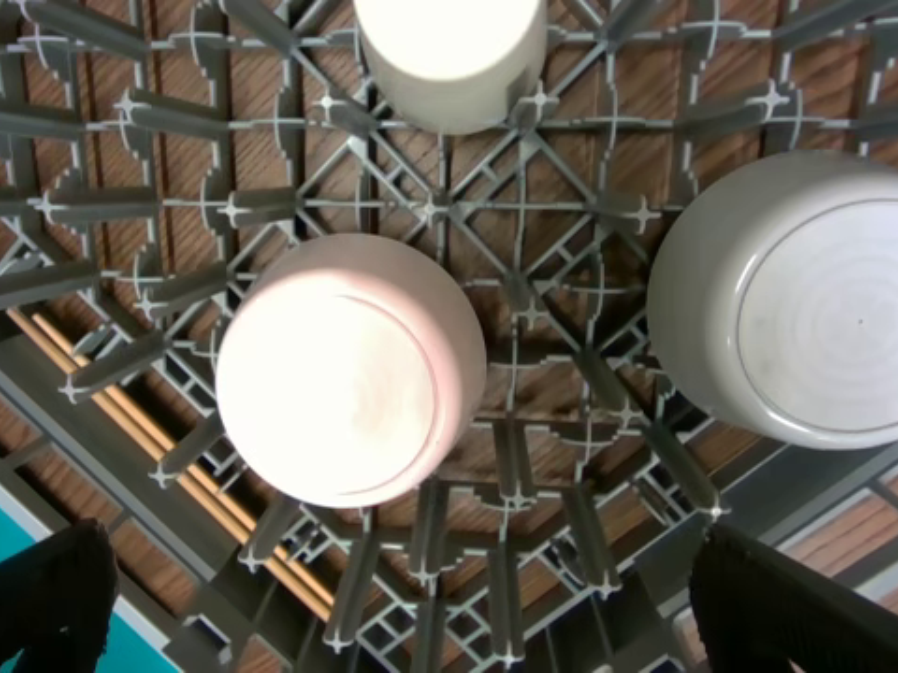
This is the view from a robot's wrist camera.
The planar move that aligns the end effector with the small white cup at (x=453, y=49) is 2 cm right and 7 cm up.
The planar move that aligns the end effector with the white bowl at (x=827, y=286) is 14 cm right and 0 cm up.
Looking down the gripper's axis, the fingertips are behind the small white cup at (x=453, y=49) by 13 cm.
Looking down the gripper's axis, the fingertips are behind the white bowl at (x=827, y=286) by 12 cm.
